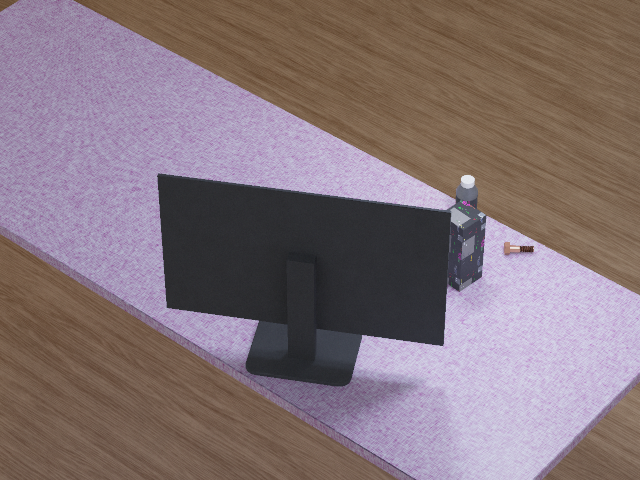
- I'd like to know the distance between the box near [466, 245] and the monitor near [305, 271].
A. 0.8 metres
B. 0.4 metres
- B
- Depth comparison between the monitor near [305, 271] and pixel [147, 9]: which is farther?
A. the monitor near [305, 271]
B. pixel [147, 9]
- B
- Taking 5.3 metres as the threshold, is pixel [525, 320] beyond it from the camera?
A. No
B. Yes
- A
